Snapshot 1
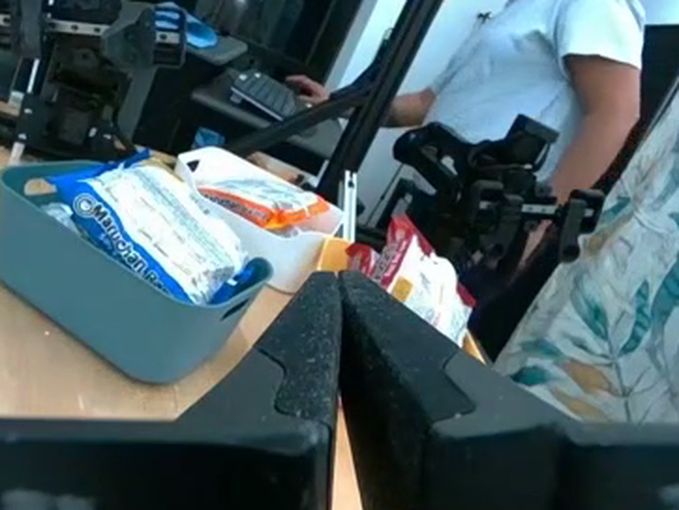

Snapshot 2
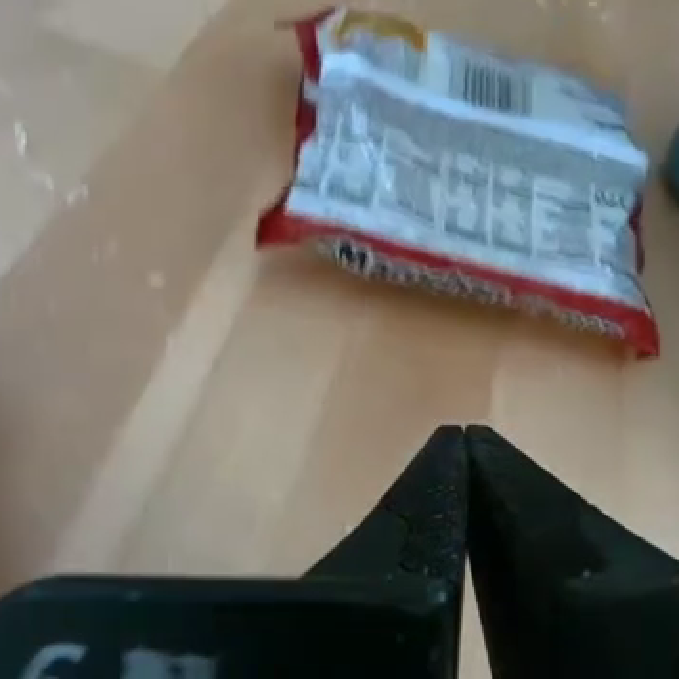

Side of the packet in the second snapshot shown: right.
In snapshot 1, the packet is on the left.
